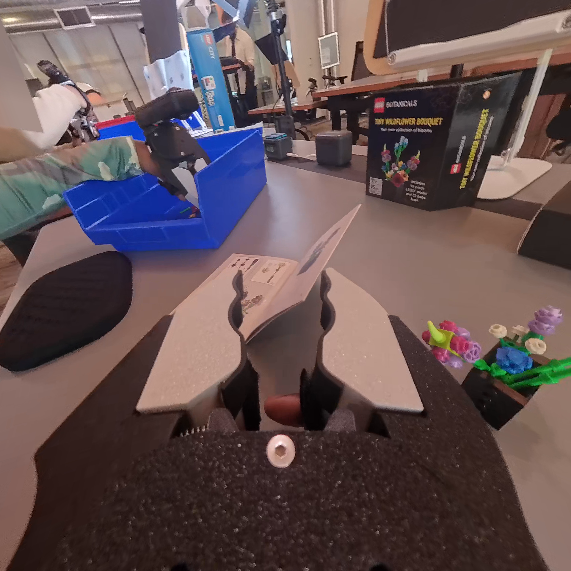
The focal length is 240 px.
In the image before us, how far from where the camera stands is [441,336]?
0.104 m

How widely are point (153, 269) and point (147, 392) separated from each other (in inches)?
12.10

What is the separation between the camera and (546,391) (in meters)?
0.144

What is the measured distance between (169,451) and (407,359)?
69 millimetres

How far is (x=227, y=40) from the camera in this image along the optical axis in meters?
4.146

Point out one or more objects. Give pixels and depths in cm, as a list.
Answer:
- flower model [500,358]: 10.5 cm
- tabletop [401,262]: 25.4 cm
- instruction booklet [278,278]: 26.3 cm

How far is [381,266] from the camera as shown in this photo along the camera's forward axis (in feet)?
0.836

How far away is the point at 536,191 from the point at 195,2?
862 millimetres

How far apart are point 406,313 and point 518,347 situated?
0.260 ft

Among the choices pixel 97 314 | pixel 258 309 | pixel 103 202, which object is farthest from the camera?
pixel 103 202

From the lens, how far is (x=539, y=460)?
0.122m

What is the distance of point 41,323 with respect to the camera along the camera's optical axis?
253 mm

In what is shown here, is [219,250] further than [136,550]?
Yes

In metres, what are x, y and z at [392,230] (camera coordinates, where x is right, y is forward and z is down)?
(0.135, 0.302, -0.069)

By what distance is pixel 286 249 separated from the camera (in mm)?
311

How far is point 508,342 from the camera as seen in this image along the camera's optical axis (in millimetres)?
134

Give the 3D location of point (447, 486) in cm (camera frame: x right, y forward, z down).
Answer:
(3.2, 4.8, 4.0)

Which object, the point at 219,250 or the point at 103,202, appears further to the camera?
the point at 103,202
